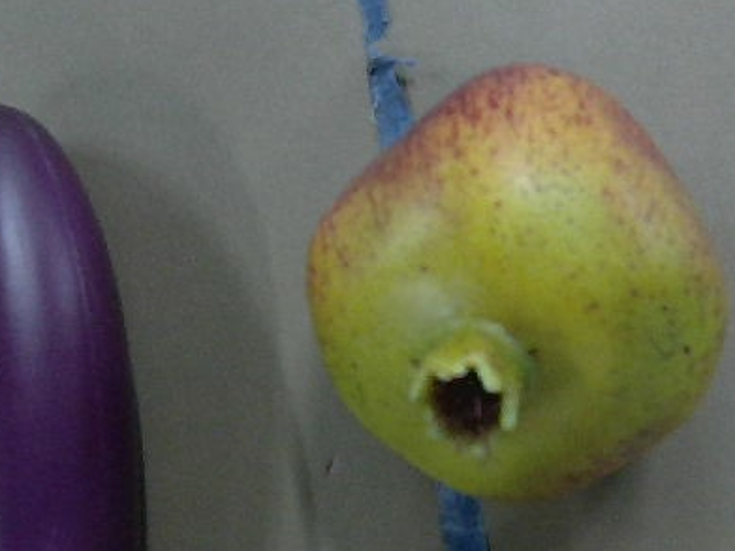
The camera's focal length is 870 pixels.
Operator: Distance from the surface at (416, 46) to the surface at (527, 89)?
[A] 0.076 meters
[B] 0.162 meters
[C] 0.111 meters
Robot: A
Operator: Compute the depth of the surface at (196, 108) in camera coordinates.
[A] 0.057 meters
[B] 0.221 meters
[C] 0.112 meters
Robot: B
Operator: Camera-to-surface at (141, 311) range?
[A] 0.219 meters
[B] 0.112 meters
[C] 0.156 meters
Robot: A
